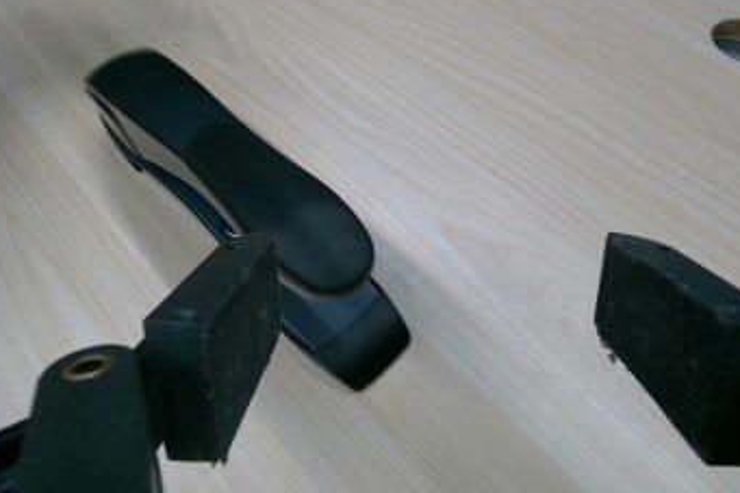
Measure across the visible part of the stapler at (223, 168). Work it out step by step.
Physical span ~ 21.7 cm
Edges: (120, 55), (395, 356)
Span in the image = sqrt((395 - 120)**2 + (356 - 55)**2) = 408 px
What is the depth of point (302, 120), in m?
0.310
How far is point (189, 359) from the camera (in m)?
0.065
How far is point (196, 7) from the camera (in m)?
0.369
